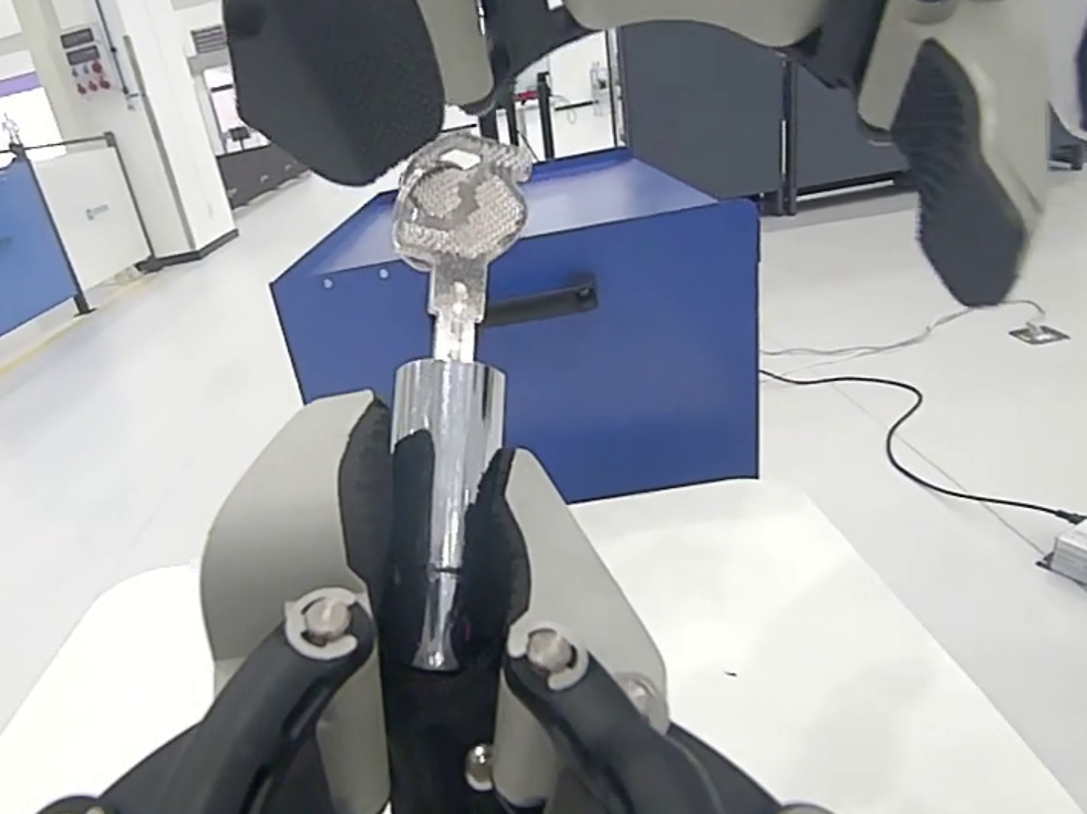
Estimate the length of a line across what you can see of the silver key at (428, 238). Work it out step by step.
Actual size ~ 2.0 cm
Edges: (392, 229), (494, 257)
Size in pixels = sqrt((494 - 392)**2 + (257 - 229)**2) = 106 px
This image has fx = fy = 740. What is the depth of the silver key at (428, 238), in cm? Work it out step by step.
Distance = focal length * actual size / size in pixels = 740 * 2.0 / 106 = 14.0 cm
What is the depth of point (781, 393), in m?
2.142
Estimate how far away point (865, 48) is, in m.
0.131
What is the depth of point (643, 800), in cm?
7.2
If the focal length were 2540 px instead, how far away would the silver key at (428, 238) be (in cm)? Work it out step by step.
Distance = focal length * actual size / size in pixels = 2540 * 2.0 / 106 = 47.9 cm
